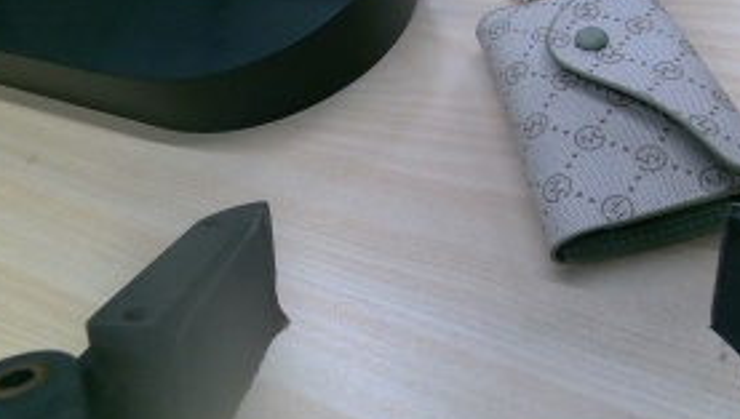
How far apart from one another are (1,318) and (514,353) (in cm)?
17.5

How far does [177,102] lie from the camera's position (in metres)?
0.230

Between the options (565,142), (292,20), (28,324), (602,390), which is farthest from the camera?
(292,20)

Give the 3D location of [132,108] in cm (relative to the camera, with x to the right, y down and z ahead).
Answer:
(-9.6, -4.2, 25.0)

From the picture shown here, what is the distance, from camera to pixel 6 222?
0.245 m

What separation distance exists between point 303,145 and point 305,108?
0.77 inches

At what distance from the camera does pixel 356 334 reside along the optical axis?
172 millimetres

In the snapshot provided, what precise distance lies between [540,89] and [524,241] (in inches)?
1.91

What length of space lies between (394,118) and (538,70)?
0.194 feet

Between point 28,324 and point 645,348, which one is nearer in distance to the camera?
point 645,348

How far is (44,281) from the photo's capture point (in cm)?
22.0

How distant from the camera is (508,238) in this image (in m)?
0.175

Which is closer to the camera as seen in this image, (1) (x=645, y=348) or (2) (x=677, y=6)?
(1) (x=645, y=348)

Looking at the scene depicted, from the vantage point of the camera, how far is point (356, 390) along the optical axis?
16.3 cm

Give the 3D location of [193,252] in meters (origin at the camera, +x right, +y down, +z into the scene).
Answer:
(-0.024, 0.006, 0.084)

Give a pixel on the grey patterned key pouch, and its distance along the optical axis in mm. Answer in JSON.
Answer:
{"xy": [626, 113], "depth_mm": 162}

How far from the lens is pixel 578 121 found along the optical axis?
16.6 centimetres

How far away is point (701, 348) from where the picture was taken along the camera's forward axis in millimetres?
141
